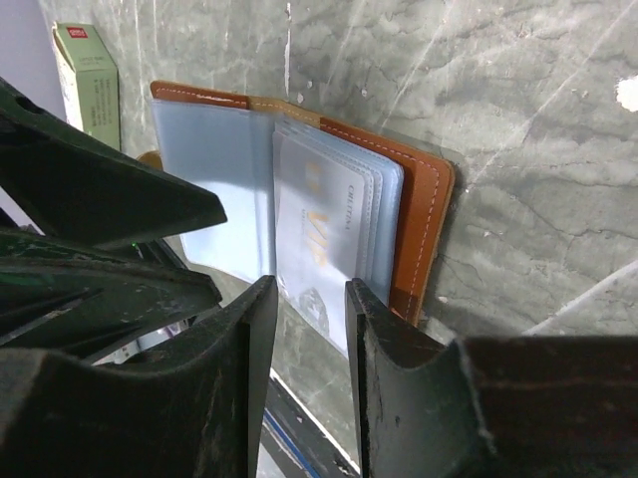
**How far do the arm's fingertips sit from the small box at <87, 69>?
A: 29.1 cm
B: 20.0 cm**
A

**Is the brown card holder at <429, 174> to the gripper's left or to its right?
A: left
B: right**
B

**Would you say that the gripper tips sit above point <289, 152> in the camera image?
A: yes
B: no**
B

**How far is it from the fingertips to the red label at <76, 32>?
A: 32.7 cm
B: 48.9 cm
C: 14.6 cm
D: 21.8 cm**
A

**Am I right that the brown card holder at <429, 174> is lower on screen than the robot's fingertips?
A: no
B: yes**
A

